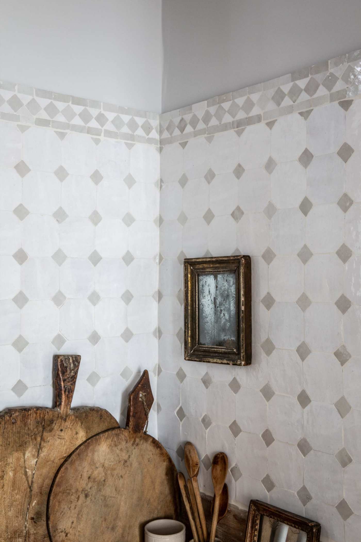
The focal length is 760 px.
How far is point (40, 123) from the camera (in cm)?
152.8
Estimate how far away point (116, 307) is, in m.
1.63
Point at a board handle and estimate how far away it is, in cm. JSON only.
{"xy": [139, 404], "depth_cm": 160.5}
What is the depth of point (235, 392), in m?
1.52
